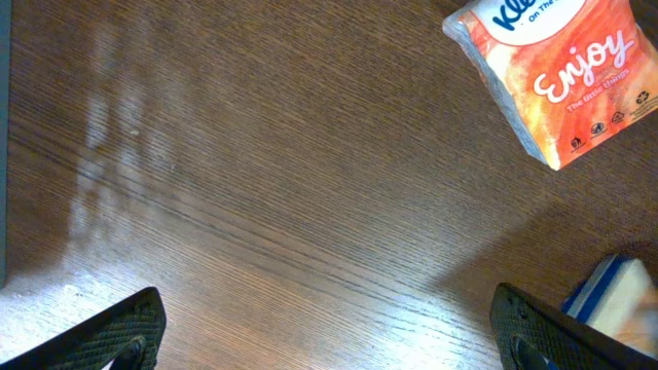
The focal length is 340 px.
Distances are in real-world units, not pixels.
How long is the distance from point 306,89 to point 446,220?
0.327 feet

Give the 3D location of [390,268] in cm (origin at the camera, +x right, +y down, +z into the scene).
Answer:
(3.5, 4.8, 19.3)

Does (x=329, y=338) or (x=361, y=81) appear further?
(x=329, y=338)

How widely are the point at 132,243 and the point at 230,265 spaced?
0.220 ft

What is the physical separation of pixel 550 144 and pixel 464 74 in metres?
0.049

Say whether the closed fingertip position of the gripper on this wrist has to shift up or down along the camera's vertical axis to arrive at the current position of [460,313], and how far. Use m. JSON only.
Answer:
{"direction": "down", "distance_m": 0.043}

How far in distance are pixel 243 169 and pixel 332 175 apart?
50 millimetres

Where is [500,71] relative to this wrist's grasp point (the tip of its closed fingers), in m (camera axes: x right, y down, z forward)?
(0.063, -0.076, 0.027)

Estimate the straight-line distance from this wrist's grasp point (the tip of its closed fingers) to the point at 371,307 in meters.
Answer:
0.120

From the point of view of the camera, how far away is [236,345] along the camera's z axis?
233 millimetres

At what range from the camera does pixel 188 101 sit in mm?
175

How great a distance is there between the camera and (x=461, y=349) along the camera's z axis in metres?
0.207

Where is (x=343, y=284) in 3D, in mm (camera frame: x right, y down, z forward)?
(8, 59, 202)

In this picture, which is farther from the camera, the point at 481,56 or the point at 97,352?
the point at 481,56

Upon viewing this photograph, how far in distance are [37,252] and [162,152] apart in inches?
5.21

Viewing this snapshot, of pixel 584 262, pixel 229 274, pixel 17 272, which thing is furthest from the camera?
pixel 17 272

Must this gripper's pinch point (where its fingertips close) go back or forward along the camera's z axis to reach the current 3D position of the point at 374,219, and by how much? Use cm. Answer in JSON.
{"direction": "forward", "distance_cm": 8.9}

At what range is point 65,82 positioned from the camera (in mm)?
181

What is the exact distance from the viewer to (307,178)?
0.593ft

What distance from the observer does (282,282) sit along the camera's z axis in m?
0.208

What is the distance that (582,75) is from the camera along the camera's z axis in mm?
117

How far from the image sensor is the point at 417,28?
0.148m

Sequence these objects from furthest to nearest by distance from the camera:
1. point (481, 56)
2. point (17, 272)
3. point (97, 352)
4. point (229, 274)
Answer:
point (17, 272), point (229, 274), point (481, 56), point (97, 352)

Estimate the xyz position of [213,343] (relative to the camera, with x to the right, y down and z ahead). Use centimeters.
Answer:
(-8.3, 11.2, 23.5)

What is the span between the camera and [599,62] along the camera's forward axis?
0.116m

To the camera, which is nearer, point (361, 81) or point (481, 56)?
point (481, 56)

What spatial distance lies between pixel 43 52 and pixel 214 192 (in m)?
0.116
